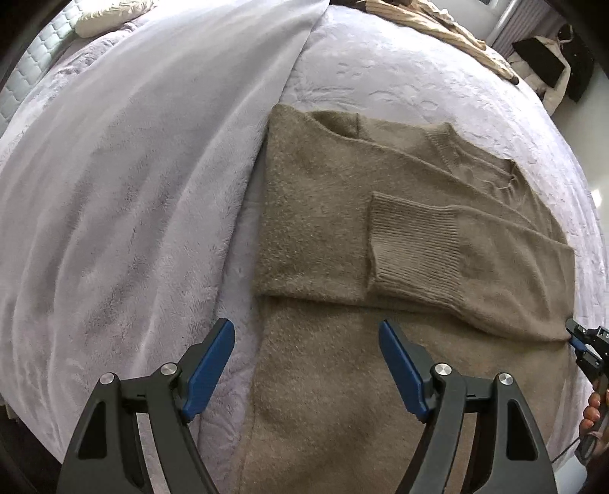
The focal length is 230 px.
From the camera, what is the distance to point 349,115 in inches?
7.74

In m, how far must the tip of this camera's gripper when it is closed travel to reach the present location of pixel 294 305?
0.013

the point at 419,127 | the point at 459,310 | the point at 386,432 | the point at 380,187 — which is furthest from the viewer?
the point at 419,127

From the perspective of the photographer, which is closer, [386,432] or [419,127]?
[386,432]

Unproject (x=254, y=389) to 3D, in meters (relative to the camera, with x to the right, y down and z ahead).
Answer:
(-0.030, 0.077, 0.120)

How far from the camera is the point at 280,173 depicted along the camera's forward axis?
0.525ft

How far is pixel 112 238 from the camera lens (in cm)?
12.8

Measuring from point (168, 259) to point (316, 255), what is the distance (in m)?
0.096

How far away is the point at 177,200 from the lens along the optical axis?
142 mm

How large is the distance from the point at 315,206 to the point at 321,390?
0.119 m

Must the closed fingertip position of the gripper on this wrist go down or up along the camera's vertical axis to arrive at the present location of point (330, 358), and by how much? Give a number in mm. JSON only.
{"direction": "down", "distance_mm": 25}

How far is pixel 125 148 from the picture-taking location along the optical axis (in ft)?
0.474

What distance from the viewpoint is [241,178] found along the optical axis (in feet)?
0.503

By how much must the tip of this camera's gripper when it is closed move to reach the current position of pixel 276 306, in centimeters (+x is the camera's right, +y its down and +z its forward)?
(-1.7, -0.6, 0.7)

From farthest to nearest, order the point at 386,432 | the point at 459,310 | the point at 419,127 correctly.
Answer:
the point at 419,127, the point at 459,310, the point at 386,432

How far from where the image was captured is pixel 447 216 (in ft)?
0.524

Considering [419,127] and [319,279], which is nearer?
[319,279]

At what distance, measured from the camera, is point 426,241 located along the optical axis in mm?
154

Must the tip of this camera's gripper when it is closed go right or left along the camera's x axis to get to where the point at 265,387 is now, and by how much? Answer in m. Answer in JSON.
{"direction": "left", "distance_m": 0.023}

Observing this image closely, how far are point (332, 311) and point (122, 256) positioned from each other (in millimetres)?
148

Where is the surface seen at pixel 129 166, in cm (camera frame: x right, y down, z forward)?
(-14.5, -7.6, 14.2)

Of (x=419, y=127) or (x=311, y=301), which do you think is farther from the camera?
(x=419, y=127)

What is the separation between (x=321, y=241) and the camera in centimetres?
15.1

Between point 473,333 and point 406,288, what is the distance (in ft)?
0.260

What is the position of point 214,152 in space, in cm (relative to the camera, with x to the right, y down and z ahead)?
(-6.9, -8.1, 15.5)

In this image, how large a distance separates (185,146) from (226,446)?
220 millimetres
